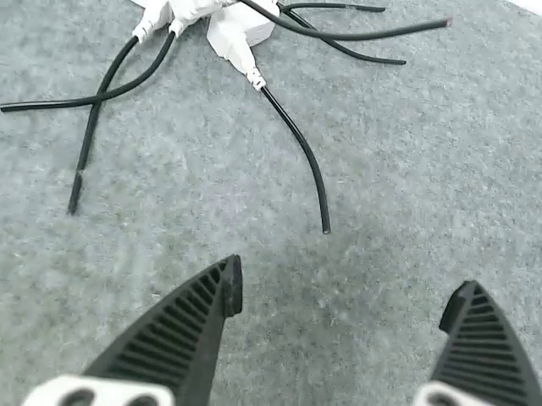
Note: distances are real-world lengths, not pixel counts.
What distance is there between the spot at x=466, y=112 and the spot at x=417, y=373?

My estimate is 22.8 centimeters.

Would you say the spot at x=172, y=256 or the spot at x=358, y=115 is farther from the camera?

The spot at x=358, y=115, it's more distant.

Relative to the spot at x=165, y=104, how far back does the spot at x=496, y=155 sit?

Depth difference is 7.4 centimeters.

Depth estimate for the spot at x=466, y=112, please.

33.9 centimeters or so.

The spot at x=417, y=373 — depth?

That's 23.5 centimeters.

